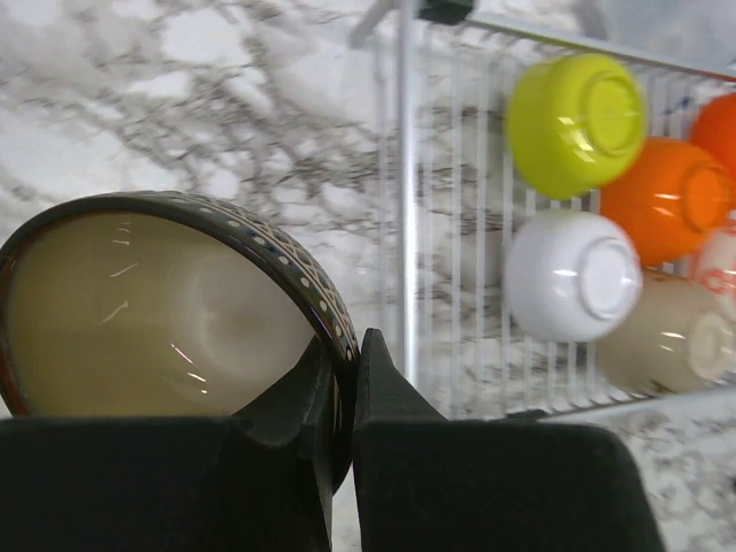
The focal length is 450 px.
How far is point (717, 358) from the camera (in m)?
0.363
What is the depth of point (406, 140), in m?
0.265
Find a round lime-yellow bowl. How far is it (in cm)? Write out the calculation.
Location: (576, 117)
Opposite edges: (509, 144), (645, 104)
Apparent span = √((645 − 509)² + (144 − 104)²) = 142 px
Actual span ≈ 10.2 cm
Distance from the camera = focal length × actual span ÷ apparent span = 450 × 10.2 ÷ 142 = 32.3 cm
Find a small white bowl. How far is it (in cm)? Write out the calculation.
Location: (570, 269)
Opposite edges: (504, 275), (641, 275)
Apparent span = 641 − 504 = 137 px
Actual span ≈ 10.3 cm
Distance from the camera = focal length × actual span ÷ apparent span = 450 × 10.3 ÷ 137 = 33.8 cm
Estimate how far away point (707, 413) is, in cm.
53.5
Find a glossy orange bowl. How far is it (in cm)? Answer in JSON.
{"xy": [673, 198], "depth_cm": 35.1}
